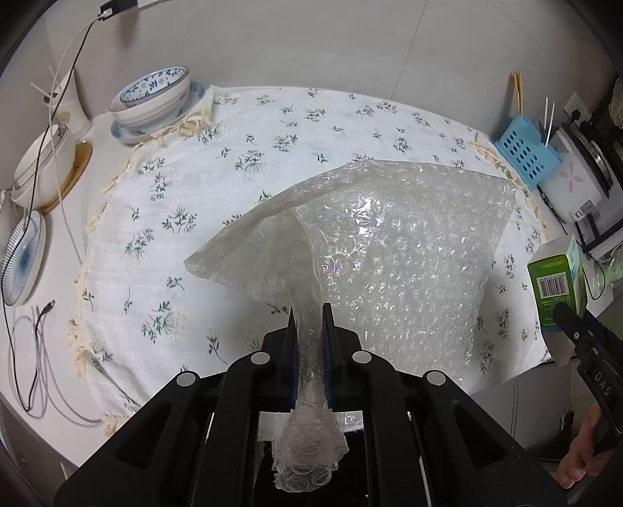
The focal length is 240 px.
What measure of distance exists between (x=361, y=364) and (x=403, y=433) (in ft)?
0.097

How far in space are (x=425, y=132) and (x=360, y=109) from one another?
13.8 centimetres

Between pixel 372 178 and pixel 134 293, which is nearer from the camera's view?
pixel 372 178

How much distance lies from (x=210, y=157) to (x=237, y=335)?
242mm

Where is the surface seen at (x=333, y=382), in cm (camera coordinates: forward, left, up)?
(7.0, -0.8, -4.1)

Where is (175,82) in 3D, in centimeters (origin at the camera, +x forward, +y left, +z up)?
(25.6, 20.8, 27.2)

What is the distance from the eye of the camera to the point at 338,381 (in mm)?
70

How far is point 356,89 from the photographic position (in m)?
0.403

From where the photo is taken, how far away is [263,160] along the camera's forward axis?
0.307m

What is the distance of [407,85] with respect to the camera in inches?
14.97

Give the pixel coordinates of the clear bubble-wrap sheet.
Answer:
[389,249]

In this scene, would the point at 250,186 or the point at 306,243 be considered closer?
the point at 306,243

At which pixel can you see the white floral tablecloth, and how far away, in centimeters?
[187, 203], 26.8 centimeters

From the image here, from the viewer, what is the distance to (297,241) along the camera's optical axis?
14.5 cm

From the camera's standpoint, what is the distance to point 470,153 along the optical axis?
395 mm

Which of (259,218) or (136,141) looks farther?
(136,141)

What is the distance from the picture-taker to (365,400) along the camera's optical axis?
65mm

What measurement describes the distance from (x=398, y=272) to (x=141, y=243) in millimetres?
279

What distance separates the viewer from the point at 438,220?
13.4cm
